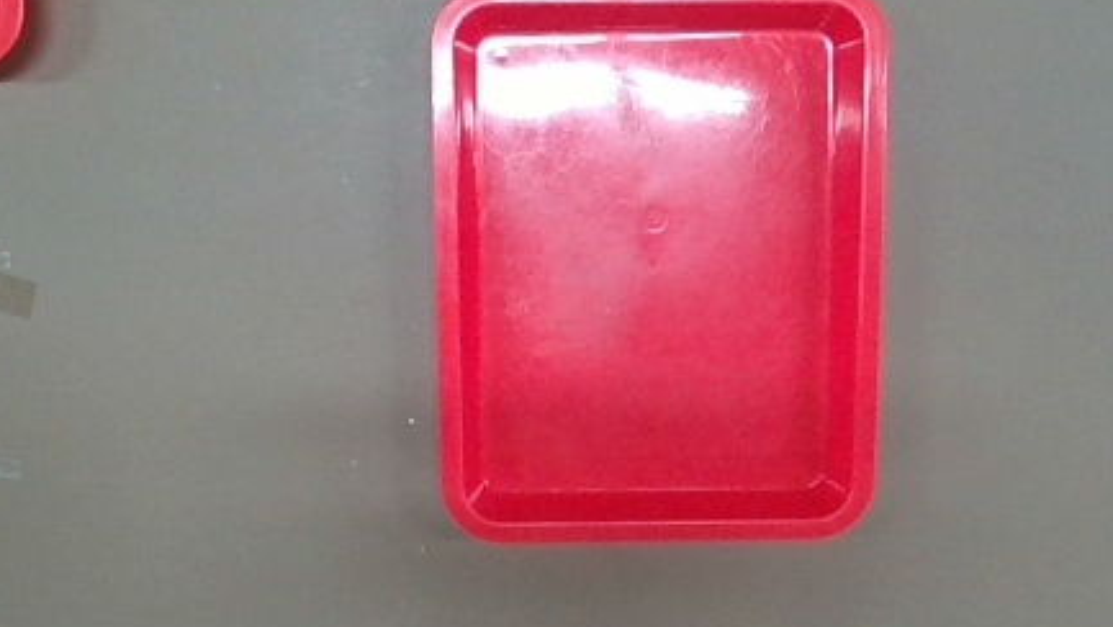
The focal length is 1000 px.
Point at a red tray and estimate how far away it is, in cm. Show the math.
Pixel: (661, 150)
Endpoints: (437, 263), (879, 258)
Apparent size = √((879 − 437)² + (263 − 258)²) = 442 px
Actual size ≈ 26.1 cm
Distance from the camera = focal length × actual size ÷ apparent size = 1000 × 26.1 ÷ 442 = 59.0 cm
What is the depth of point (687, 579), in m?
0.643
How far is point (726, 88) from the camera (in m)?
0.605
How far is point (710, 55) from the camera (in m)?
0.602
